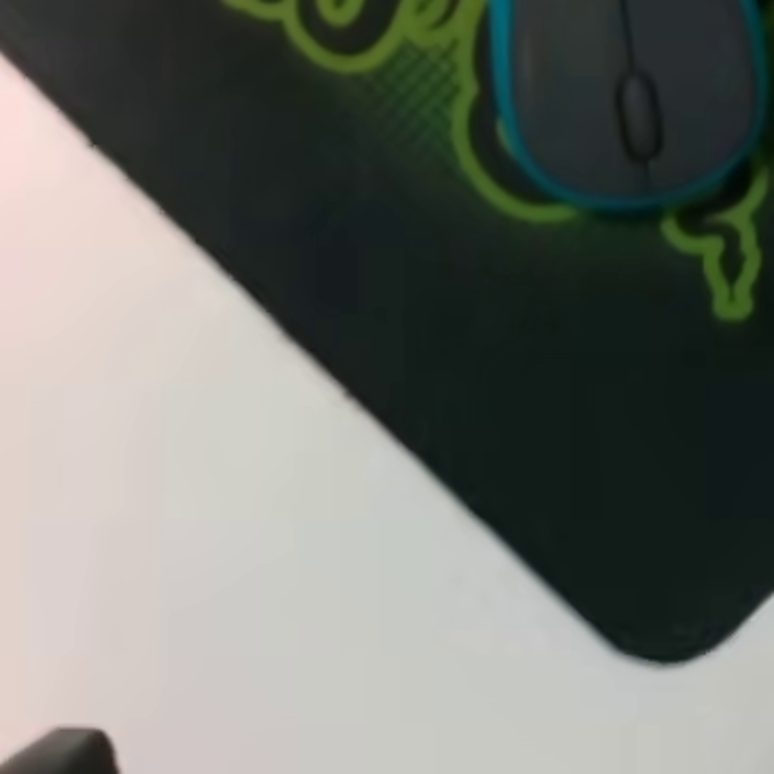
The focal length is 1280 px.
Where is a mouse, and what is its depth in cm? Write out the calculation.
Location: (628, 75)
Edge pixels: (496, 92), (766, 92)
Size in the image = 766 − 496 = 270 px
Real size ≈ 5.6 cm
Distance from the camera = focal length × real size / size in the image = 1280 × 5.6 / 270 = 26.5 cm
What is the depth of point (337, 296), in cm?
29.0
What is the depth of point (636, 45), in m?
0.259
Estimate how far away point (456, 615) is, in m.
0.308
